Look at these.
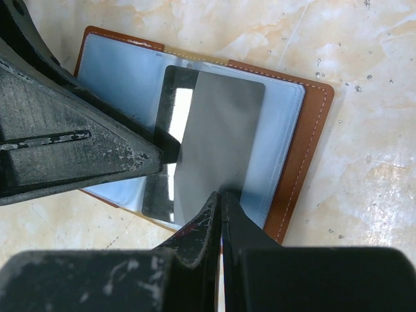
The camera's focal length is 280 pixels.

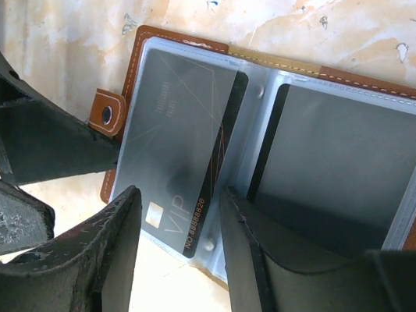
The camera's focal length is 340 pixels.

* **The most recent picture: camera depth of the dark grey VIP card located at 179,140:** 155 millimetres
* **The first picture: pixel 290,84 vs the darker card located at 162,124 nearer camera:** pixel 290,84
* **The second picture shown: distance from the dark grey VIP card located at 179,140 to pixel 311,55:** 66 millimetres
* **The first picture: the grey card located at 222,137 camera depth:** 150 millimetres
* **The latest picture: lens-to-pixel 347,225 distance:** 120 millimetres
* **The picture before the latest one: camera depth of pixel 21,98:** 126 millimetres
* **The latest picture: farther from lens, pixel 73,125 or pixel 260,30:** pixel 73,125
